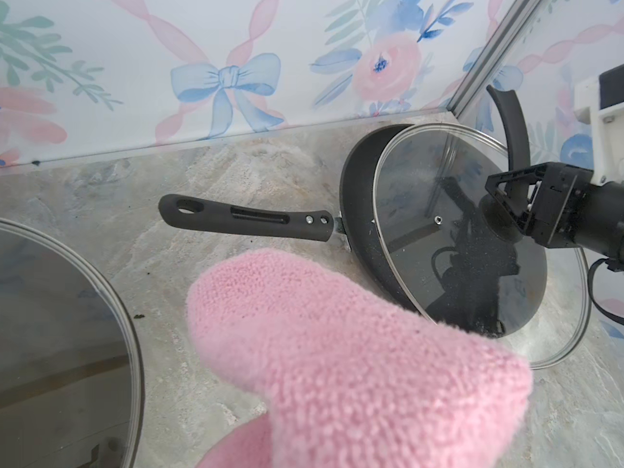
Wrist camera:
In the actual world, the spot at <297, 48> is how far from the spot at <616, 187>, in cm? I'd say 41 centimeters.
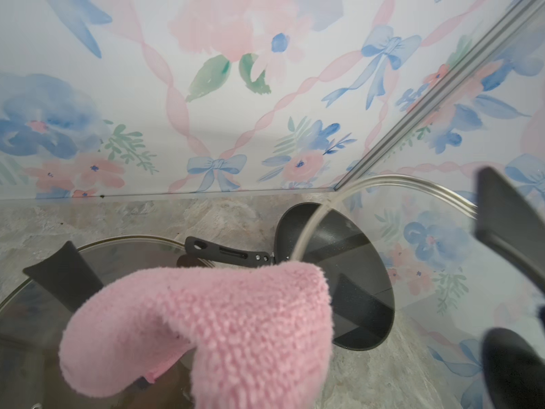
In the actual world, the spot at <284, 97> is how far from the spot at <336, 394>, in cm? I'd say 55 centimeters.
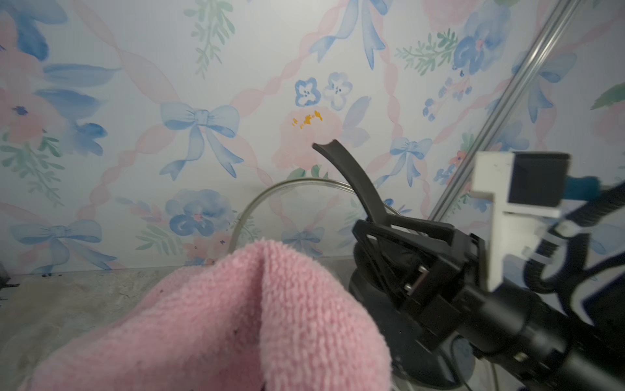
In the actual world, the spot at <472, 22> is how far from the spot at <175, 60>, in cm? I'd say 66 centimeters.
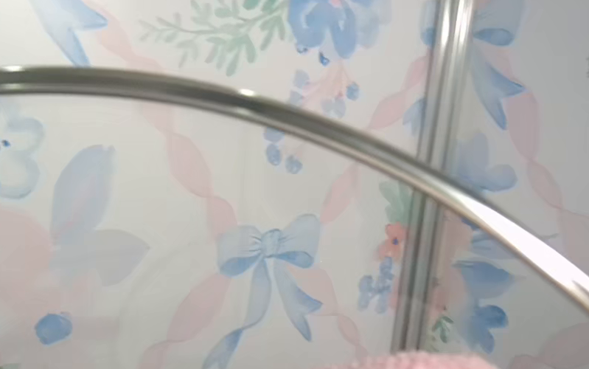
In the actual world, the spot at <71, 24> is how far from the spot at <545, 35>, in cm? I'd say 52 centimeters.
